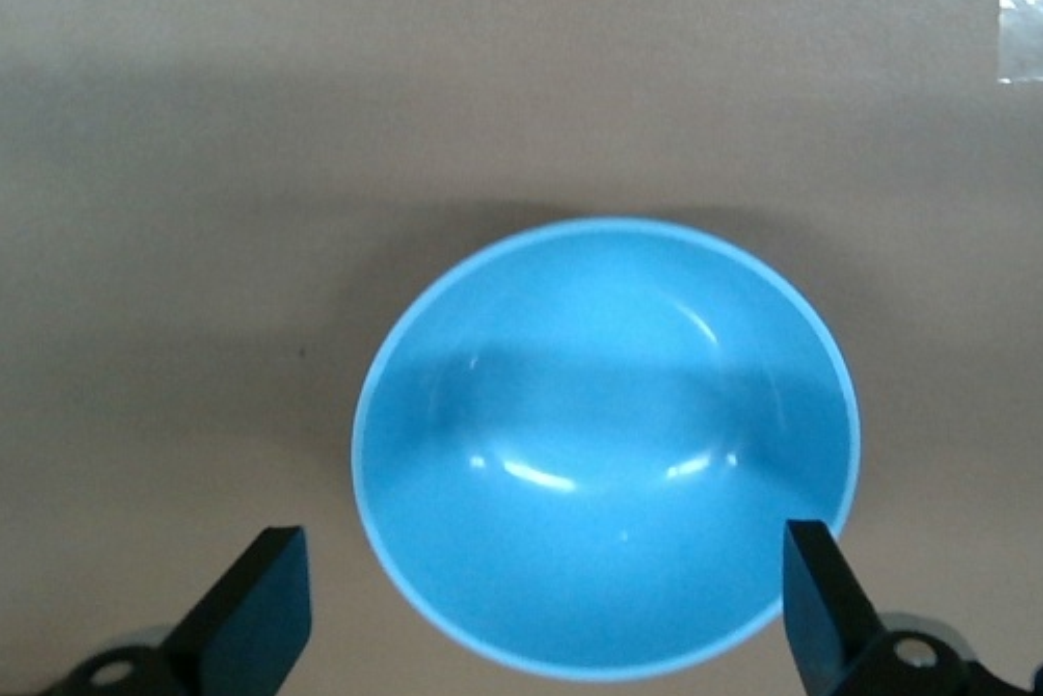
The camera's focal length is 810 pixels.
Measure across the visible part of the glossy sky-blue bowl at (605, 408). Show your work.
Real span ≈ 13.2 cm
Edges: (459, 641), (744, 254)
Span in pixels = √((744 − 459)² + (641 − 254)²) = 481 px
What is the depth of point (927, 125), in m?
0.252
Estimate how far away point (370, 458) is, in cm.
21.3
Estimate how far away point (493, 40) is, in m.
0.239
